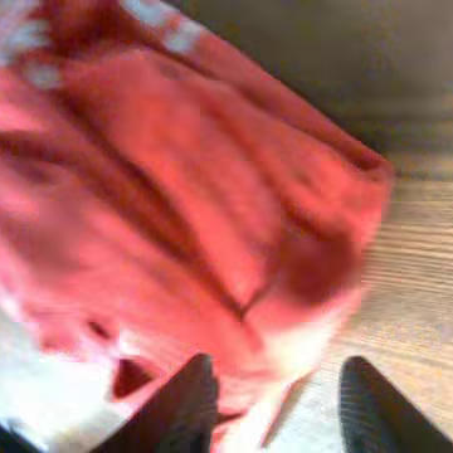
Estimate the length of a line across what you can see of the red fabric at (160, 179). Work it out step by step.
True size ≈ 16.8 cm
Endpoints: (42, 346), (247, 59)
Size in the image = sqrt((247 - 42)^2 + (346 - 59)^2) = 353 px
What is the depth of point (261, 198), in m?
0.152
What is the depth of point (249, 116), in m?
0.152
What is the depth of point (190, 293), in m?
0.157
